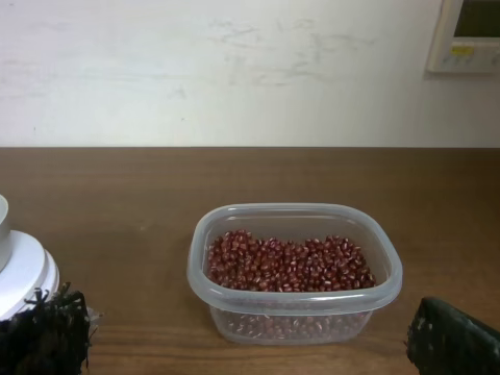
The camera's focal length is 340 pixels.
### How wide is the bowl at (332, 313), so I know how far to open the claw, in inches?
Approximately 6.1 in

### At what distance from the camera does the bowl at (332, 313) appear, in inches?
Approximately 8.9 in

